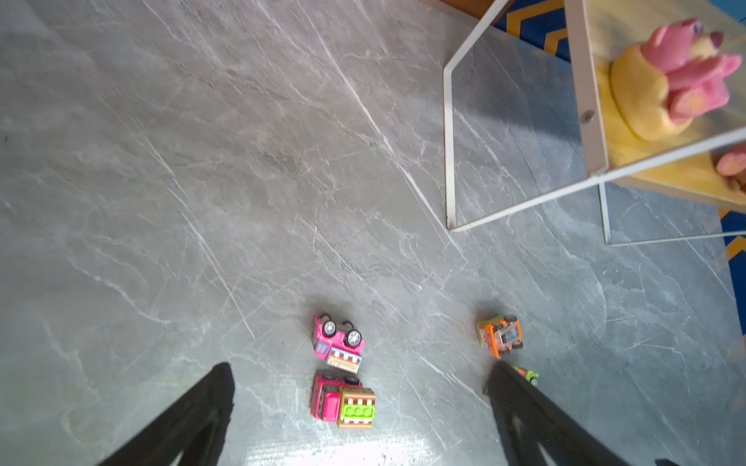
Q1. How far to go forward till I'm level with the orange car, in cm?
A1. About 13.5 centimetres.

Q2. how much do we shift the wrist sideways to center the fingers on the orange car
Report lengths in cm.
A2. 14.3 centimetres right.

